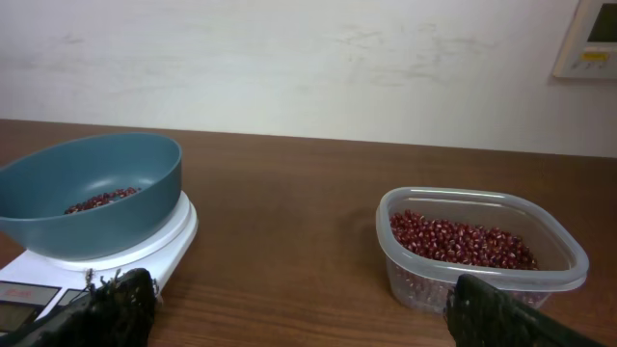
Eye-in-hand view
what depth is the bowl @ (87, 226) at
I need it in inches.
I'd estimate 9.7in.
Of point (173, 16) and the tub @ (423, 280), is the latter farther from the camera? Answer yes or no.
No.
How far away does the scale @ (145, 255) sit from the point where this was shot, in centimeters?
The depth is 29.9cm.
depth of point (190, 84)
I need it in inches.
Looks like 24.1in.
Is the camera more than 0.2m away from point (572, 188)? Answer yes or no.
Yes.
